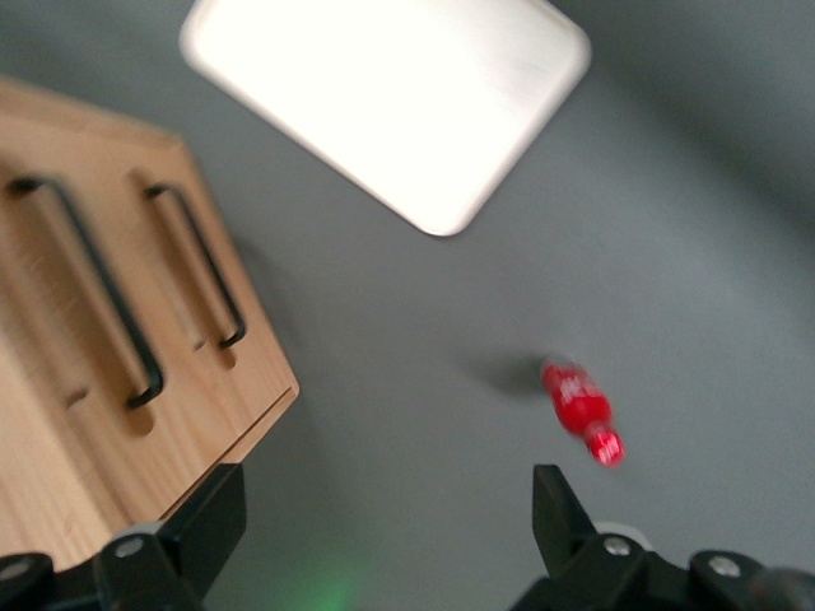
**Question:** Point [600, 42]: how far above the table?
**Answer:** 0 mm

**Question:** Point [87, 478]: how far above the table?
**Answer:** 331 mm

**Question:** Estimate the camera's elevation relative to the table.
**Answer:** 590 mm

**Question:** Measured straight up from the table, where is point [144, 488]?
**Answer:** 295 mm

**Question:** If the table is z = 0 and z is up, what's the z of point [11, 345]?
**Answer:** 327 mm

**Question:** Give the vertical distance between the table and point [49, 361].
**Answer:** 311 mm

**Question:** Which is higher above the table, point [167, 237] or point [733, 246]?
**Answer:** Point [167, 237]

